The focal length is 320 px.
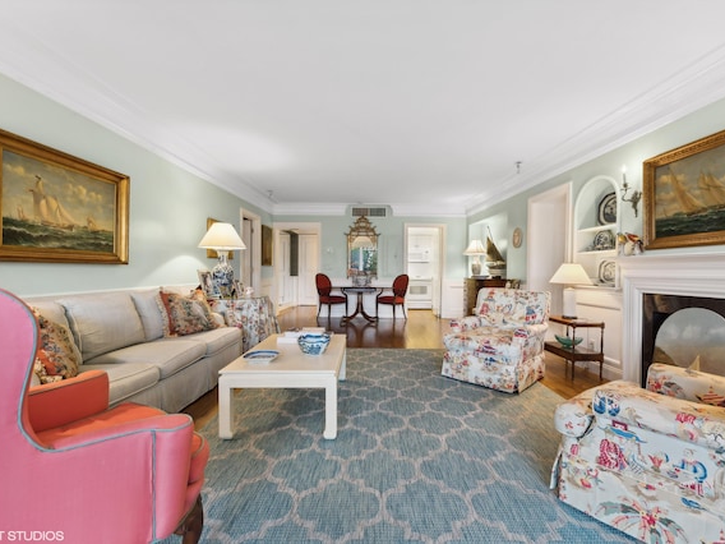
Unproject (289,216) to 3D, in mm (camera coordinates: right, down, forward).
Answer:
(-1575, -1198, 7058)

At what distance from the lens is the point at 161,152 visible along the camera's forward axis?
3445 millimetres

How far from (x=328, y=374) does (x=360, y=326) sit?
4.12 metres

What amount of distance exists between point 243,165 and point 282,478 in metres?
3.95

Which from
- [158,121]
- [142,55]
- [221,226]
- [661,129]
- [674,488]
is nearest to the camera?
[674,488]

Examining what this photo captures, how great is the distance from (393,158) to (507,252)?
2.62m

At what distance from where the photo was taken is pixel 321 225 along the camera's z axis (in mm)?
7091

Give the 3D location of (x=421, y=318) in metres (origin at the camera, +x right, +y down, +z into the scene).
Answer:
(1.28, 1.00, 6.94)

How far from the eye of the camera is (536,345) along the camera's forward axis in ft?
9.86

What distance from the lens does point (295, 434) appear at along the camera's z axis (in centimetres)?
211

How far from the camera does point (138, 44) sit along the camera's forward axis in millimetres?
2050

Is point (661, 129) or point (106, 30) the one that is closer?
point (106, 30)

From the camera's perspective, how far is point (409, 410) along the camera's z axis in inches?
96.9

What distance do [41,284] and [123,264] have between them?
2.26 ft

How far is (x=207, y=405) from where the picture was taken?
2.62 meters

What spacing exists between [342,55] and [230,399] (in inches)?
91.0

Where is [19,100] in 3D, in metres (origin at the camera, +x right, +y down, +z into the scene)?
(-2.19, -1.10, 2.14)

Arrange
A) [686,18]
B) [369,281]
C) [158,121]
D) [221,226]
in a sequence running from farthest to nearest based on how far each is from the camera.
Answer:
[369,281], [221,226], [158,121], [686,18]

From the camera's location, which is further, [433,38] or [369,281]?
[369,281]

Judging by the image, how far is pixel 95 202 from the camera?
2.66 meters

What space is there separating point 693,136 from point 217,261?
5.11 metres

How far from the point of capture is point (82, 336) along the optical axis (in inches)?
87.1

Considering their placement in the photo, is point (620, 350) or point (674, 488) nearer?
point (674, 488)
